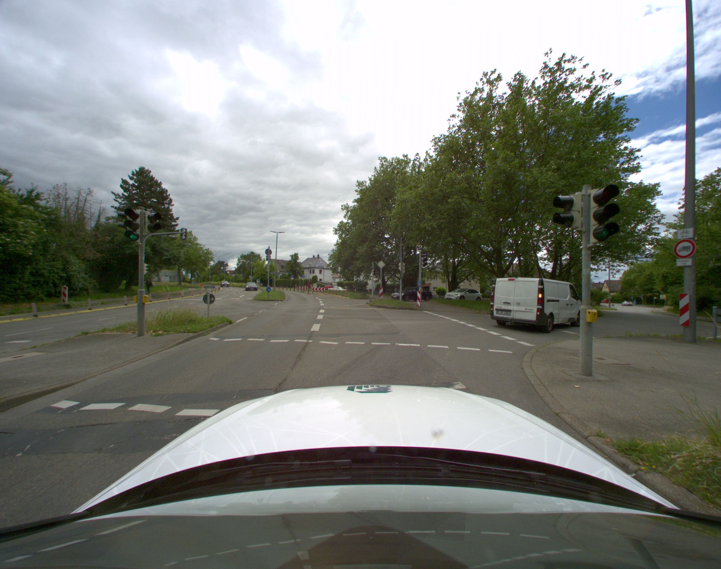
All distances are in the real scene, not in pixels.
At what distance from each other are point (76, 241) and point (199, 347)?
25170mm

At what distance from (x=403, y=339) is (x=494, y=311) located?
192 inches

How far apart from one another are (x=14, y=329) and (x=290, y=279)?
231 feet

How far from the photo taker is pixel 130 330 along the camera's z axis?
7808 mm

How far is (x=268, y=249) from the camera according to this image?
2403 cm

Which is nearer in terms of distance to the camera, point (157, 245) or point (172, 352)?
point (172, 352)

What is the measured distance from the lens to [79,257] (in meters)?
22.4

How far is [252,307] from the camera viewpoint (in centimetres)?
1722

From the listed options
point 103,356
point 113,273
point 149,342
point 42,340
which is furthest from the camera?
point 113,273

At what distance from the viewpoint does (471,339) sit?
7699 mm

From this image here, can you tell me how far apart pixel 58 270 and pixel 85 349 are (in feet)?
66.4

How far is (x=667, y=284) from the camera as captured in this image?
1570 inches

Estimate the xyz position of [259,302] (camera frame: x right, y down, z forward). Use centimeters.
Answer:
(-838, 156, 2130)

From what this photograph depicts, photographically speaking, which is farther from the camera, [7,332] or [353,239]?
[353,239]

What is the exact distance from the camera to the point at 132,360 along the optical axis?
18.0 ft

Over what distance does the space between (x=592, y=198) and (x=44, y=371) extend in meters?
9.63

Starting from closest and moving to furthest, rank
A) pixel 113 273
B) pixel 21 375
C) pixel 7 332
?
pixel 21 375
pixel 7 332
pixel 113 273

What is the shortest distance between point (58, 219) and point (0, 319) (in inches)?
345

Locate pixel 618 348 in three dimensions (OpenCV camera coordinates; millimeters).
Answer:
(6301, 1613, 6710)

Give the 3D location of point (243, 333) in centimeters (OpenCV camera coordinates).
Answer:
(-391, 159, 865)

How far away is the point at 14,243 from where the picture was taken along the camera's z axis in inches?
565

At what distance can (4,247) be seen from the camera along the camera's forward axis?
1419cm

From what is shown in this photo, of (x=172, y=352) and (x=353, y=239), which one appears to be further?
(x=353, y=239)
